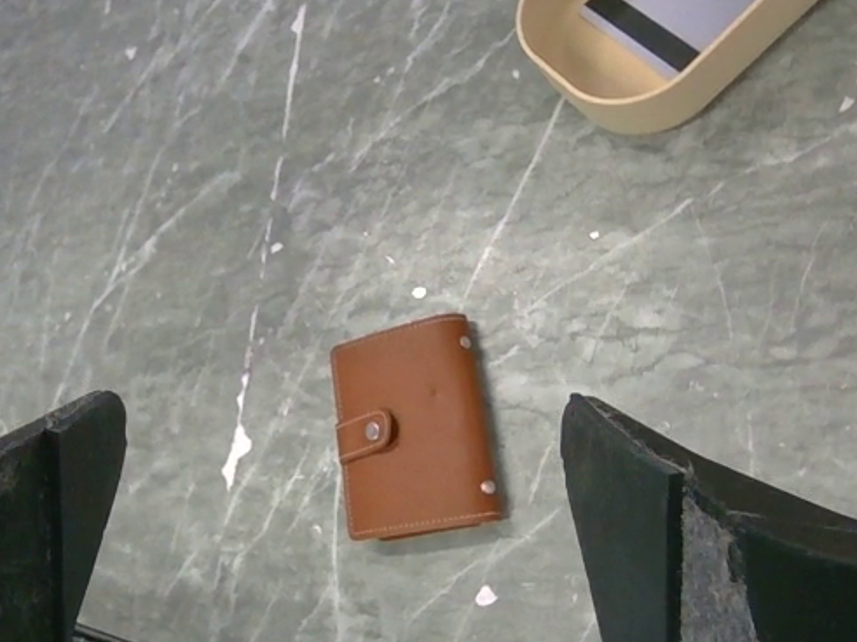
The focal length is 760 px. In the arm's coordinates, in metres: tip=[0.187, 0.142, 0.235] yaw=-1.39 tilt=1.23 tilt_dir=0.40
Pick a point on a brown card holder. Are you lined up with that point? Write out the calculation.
Brown card holder: at (419, 485)
Spot straight below the gripper: (632, 492)
Gap right in the picture ~ -0.096 m
Gap up in the picture ~ 0.007 m
Picture right, in the arm's axes = (cos(yaw), sin(yaw)) = (cos(-1.39), sin(-1.39)) = (0.180, -0.984)
Picture up, in the arm's axes = (-sin(yaw), cos(yaw)) = (0.984, 0.180)
Move = gap right * picture right + gap up * picture up = -0.096 * (0.180, -0.984) + 0.007 * (0.984, 0.180) = (-0.010, 0.096) m
New position = tip + move = (0.187, 0.142) + (-0.010, 0.096) = (0.177, 0.238) m
Distance to move = sqrt((-0.010)**2 + 0.096**2) = 0.097 m
Lined up (within 0.02 m)? 0.097 >= 0.02, so no
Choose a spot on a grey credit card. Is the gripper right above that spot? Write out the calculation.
Grey credit card: at (672, 0)
Spot straight below the gripper: (632, 492)
Gap right in the picture ~ 0.047 m
Gap up in the picture ~ 0.234 m
Picture right, in the arm's axes = (cos(yaw), sin(yaw)) = (cos(-1.39), sin(-1.39)) = (0.180, -0.984)
Picture up, in the arm's axes = (-sin(yaw), cos(yaw)) = (0.984, 0.180)
Move = gap right * picture right + gap up * picture up = 0.047 * (0.180, -0.984) + 0.234 * (0.984, 0.180) = (0.239, -0.004) m
New position = tip + move = (0.187, 0.142) + (0.239, -0.004) = (0.426, 0.138) m
Distance to move = sqrt(0.239**2 + (-0.004)**2) = 0.239 m
Lined up (within 0.02 m)? 0.239 >= 0.02, so no
